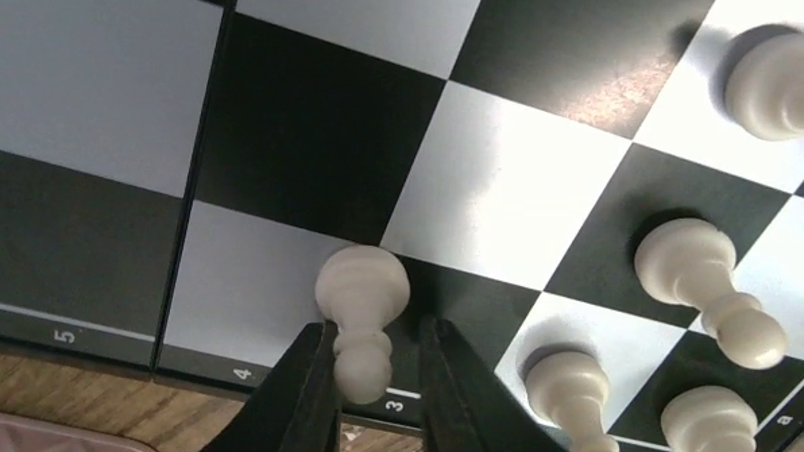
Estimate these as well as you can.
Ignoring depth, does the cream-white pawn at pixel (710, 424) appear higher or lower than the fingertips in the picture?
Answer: In the picture, the cream-white pawn at pixel (710, 424) appears lower than the fingertips.
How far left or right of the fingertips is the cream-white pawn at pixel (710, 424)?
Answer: The lateral move that lines the hand up with the cream-white pawn at pixel (710, 424) is 6.6 centimetres to the right.
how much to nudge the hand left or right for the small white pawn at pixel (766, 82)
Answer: Compared with the fingertips, the small white pawn at pixel (766, 82) sits off to the side by 5.5 centimetres to the right.
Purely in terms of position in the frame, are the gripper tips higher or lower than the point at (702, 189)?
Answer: The gripper tips are lower in the frame.
